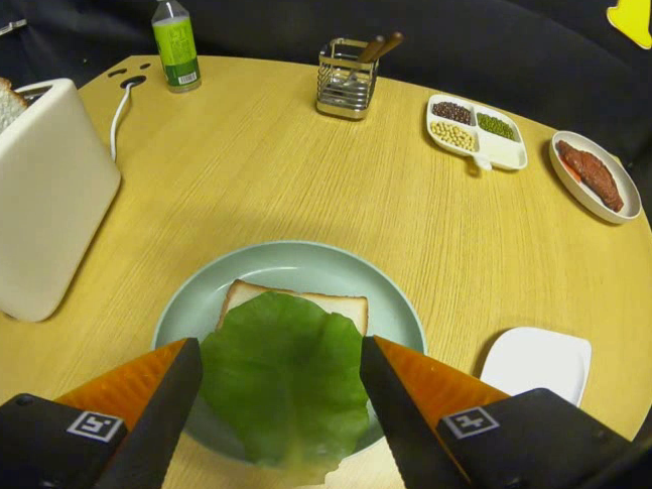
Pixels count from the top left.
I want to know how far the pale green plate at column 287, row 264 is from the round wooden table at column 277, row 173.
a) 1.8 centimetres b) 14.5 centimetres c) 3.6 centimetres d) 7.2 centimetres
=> b
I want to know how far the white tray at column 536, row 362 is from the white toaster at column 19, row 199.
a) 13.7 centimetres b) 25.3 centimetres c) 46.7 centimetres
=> c
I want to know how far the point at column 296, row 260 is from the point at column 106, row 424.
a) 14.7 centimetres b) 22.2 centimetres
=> b
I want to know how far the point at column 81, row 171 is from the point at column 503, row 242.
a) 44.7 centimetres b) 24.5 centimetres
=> a
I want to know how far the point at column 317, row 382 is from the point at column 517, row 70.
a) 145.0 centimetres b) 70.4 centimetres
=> b
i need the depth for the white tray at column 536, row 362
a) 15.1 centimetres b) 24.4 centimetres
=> b
